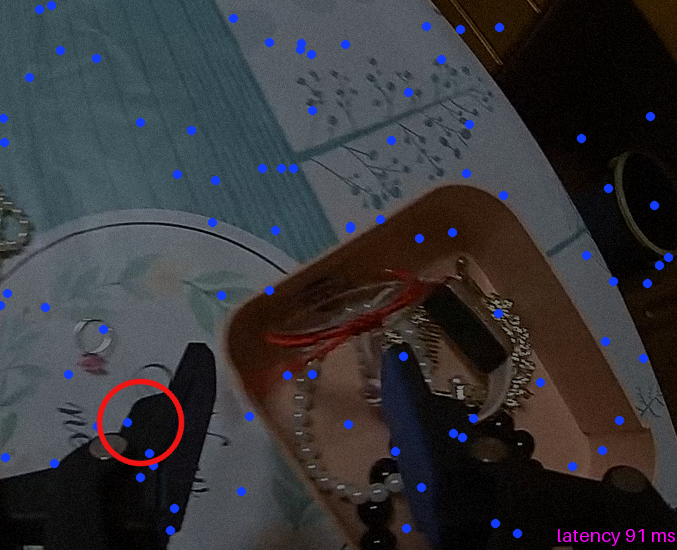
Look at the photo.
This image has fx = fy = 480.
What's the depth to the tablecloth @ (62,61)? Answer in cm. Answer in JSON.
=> {"result_cm": 21.5}
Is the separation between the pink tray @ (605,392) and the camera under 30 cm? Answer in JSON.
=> {"result": true}
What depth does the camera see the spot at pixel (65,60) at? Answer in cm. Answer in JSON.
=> {"result_cm": 21.5}
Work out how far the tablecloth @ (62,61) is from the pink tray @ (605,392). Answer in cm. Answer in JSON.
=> {"result_cm": 32.5}
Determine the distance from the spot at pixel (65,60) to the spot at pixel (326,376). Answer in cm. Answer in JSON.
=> {"result_cm": 21.7}
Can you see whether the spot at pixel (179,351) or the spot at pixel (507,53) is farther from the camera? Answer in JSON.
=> {"result": "spot at pixel (507,53)"}
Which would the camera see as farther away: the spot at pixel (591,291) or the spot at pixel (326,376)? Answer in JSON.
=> {"result": "spot at pixel (591,291)"}
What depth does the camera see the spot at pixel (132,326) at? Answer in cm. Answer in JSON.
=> {"result_cm": 19.2}
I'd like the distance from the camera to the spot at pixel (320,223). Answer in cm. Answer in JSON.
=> {"result_cm": 22.1}
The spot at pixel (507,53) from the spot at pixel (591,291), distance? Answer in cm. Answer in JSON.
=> {"result_cm": 74.4}
